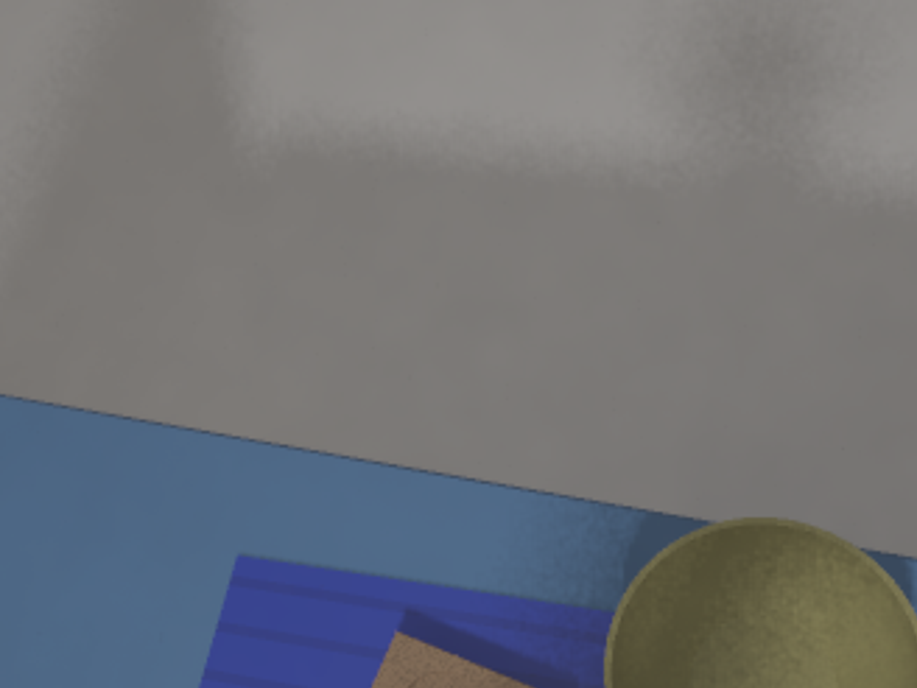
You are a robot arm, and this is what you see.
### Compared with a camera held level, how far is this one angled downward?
approx. 60 degrees

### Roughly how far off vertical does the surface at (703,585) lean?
approx. 42 degrees

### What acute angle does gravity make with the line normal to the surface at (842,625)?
approx. 44 degrees

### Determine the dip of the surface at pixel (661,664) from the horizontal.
approx. 45 degrees

